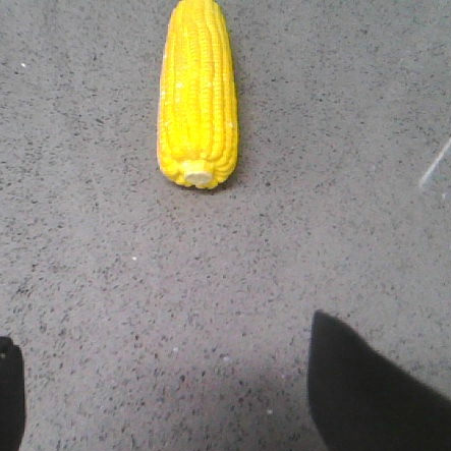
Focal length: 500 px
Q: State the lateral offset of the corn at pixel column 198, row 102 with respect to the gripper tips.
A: Right: 1.9 centimeters.
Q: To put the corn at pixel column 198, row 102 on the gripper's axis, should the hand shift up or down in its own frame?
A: Up.
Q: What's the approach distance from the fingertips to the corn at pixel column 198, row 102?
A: 21.8 centimeters.
